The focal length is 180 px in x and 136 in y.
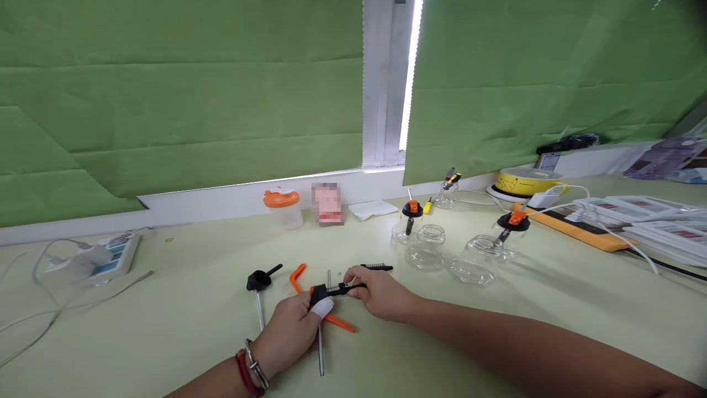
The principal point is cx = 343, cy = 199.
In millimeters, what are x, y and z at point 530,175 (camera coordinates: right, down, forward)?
(643, -109, 606)

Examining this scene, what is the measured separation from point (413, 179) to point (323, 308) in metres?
0.553

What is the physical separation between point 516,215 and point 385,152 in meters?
0.430

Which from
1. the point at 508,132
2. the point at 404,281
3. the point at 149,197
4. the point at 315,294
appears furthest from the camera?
the point at 508,132

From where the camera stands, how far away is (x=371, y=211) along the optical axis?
58.0cm

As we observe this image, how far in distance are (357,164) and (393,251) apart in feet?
1.169

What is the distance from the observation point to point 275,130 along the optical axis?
457mm

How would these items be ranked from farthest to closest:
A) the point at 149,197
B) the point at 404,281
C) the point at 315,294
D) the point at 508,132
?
the point at 508,132, the point at 149,197, the point at 404,281, the point at 315,294

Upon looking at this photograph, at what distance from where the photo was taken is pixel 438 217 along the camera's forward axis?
521 mm

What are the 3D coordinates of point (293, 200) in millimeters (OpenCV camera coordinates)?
(-131, 6, 468)

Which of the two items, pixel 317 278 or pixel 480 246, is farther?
pixel 317 278

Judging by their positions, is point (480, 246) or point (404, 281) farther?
point (404, 281)

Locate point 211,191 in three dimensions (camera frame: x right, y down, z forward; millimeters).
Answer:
(-376, -27, 503)

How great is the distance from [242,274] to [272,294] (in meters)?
0.086

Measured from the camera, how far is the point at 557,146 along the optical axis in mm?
672

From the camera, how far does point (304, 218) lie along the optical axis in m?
0.557

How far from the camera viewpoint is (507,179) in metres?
0.595

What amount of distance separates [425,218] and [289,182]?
0.432m

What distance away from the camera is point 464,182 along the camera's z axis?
27.44 inches

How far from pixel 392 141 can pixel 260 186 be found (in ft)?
1.556

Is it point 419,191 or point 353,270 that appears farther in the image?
point 419,191

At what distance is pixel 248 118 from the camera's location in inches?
16.68

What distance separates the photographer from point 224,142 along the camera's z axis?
0.448 m
